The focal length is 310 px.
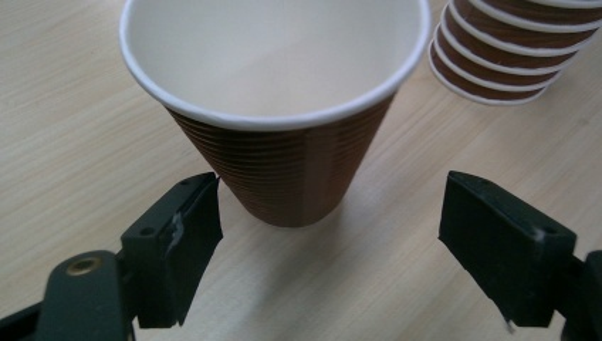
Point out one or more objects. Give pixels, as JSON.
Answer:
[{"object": "cup", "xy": [277, 107]}]

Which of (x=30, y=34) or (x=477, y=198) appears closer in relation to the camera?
(x=477, y=198)

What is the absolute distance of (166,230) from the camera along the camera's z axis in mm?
69

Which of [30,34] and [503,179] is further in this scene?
[30,34]

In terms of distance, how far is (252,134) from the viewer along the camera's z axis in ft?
0.256

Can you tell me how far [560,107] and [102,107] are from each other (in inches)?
12.46

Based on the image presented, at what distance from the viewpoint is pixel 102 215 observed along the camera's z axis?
0.174m

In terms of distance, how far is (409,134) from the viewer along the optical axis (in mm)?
201

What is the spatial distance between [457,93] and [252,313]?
0.641 feet

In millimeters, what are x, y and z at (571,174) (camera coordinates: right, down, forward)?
(163, 2, 185)

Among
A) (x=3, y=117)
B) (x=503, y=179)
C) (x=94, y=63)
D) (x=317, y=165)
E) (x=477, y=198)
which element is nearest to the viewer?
(x=477, y=198)

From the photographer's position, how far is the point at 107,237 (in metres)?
0.167

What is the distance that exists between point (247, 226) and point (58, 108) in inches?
6.35

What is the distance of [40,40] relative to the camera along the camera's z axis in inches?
9.60

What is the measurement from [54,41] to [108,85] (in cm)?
7.4

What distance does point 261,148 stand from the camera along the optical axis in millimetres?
84

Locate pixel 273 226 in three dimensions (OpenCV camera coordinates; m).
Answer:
(-0.015, 0.031, 0.171)

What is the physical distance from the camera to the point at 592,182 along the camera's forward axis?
0.182 meters
